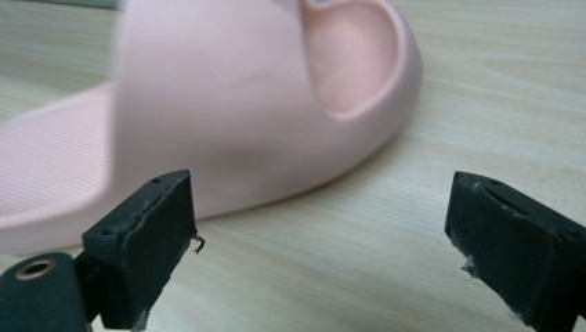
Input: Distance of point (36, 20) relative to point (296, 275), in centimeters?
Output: 36.6 centimeters
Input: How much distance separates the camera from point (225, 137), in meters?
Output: 0.127 meters
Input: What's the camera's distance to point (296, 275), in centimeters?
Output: 14.1 centimeters
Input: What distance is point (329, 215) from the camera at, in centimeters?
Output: 15.3 centimeters
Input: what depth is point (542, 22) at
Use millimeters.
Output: 197 millimeters
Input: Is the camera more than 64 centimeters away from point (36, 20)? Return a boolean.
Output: False
